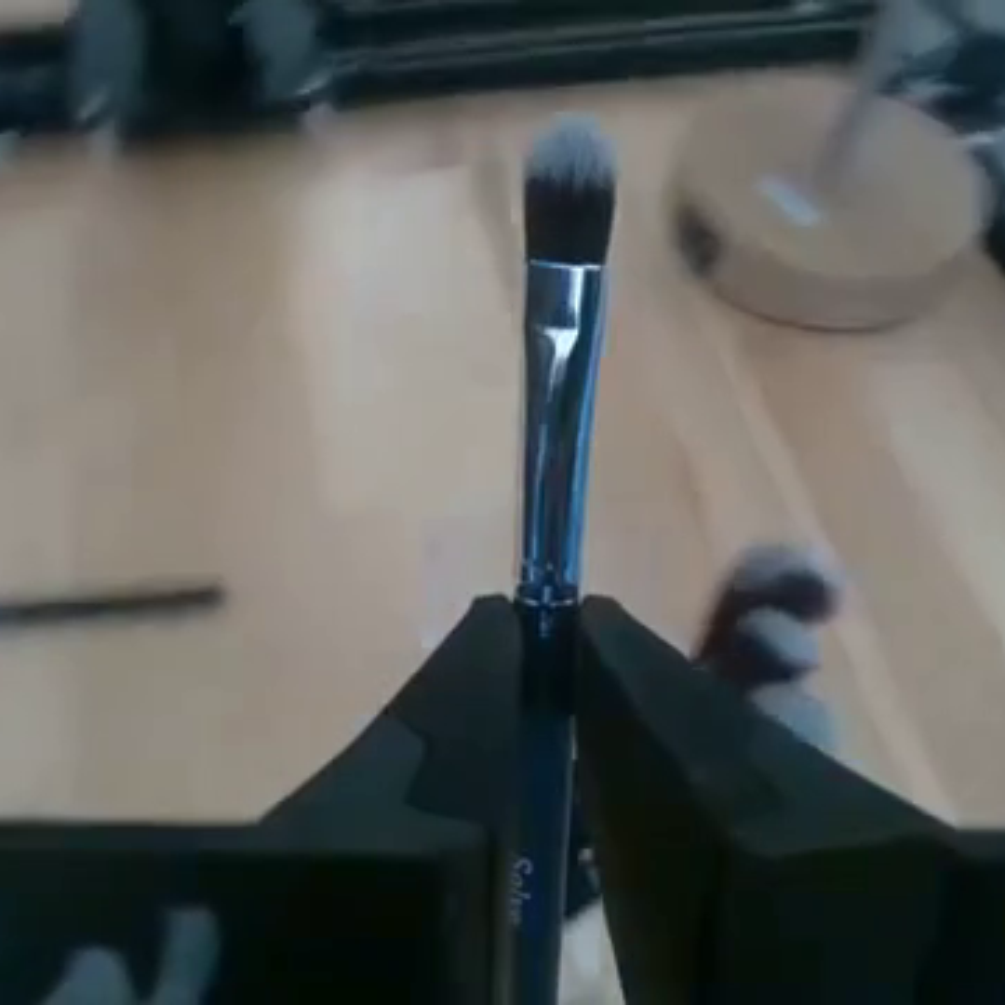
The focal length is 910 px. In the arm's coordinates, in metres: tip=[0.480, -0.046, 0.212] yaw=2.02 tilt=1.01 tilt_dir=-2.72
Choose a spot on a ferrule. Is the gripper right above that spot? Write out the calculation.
Ferrule: pixel (540, 593)
Where the gripper would land: (477, 983)
Error right in the picture ≈ -0.002 m
Error up in the picture ≈ 0.003 m
Picture right, in the arm's axes = (cos(yaw), sin(yaw)) = (cos(2.02), sin(2.02)) = (-0.434, 0.901)
Picture up, in the arm's axes = (-sin(yaw), cos(yaw)) = (-0.901, -0.434)
Move = error right × picture right + error up × picture up = -0.002 × (-0.434, 0.901) + 0.003 × (-0.901, -0.434) = (-0.002, -0.003) m
New position = tip + move = (0.480, -0.046) + (-0.002, -0.003) = (0.478, -0.049) m
Length of the move = √((-0.002)² + (-0.003)²) = 0.004 m
Lined up (within 0.02 m)? 0.004 < 0.02, so yes
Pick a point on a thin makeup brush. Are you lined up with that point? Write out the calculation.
Thin makeup brush: pixel (556, 364)
Where the gripper would land: (477, 983)
Error right in the picture ≈ 0.000 m
Error up in the picture ≈ 0.025 m
Picture right, in the arm's axes = (cos(yaw), sin(yaw)) = (cos(2.02), sin(2.02)) = (-0.434, 0.901)
Picture up, in the arm's axes = (-sin(yaw), cos(yaw)) = (-0.901, -0.434)
Move = error right × picture right + error up × picture up = 0.000 × (-0.434, 0.901) + 0.025 × (-0.901, -0.434) = (-0.023, -0.011) m
New position = tip + move = (0.480, -0.046) + (-0.023, -0.011) = (0.457, -0.057) m
Length of the move = √((-0.023)² + (-0.011)²) = 0.025 m
Lined up (within 0.02 m)? 0.025 ≥ 0.02, so no
